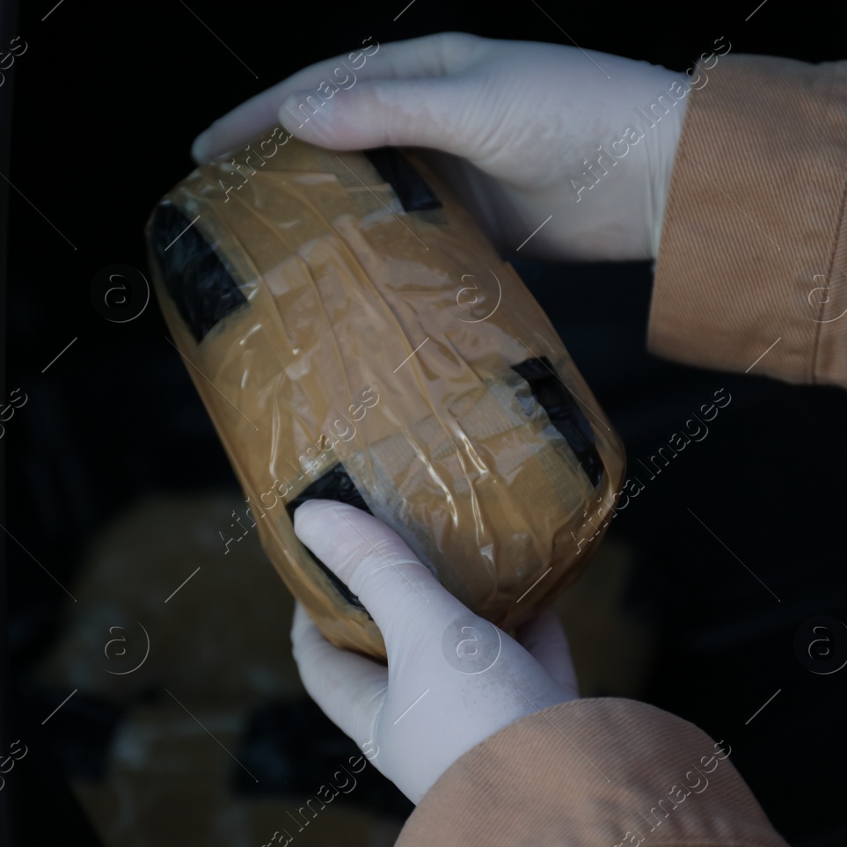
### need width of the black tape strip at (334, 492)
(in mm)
27 mm

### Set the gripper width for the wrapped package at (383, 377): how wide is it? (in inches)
4.9 in

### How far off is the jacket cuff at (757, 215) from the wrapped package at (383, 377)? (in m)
0.143 m

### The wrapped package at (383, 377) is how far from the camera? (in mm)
375 mm

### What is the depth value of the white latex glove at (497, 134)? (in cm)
45.1 cm

